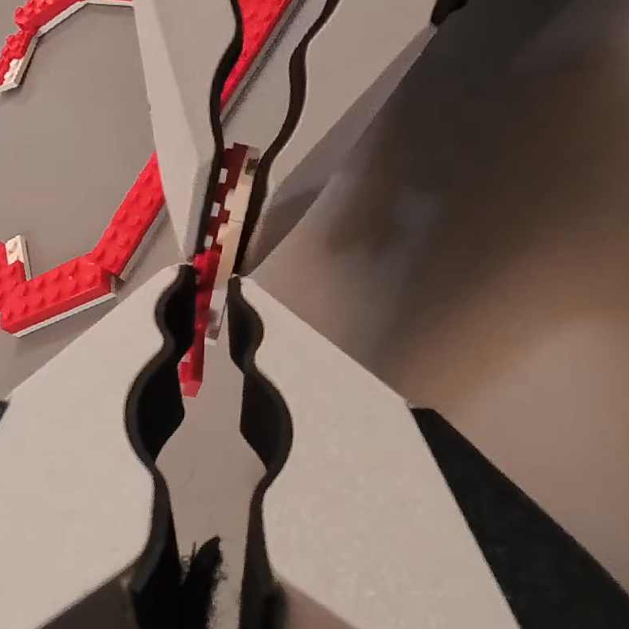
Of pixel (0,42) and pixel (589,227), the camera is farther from pixel (0,42).
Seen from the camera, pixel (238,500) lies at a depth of 17.6 cm.
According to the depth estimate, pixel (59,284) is 22.5 cm from the camera.
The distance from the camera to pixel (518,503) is 8.5 cm.
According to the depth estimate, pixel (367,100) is 14.1 cm from the camera.
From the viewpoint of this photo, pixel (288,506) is 7.9 cm away.
